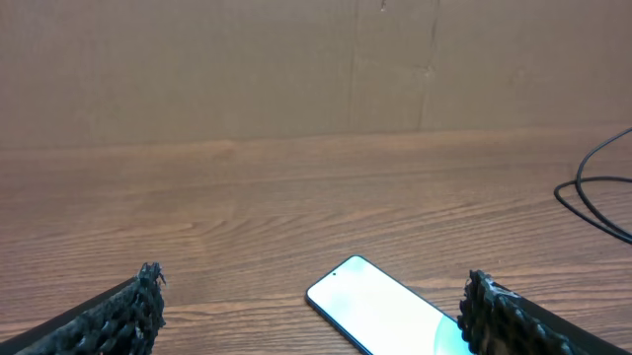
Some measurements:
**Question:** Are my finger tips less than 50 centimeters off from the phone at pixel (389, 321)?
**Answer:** Yes

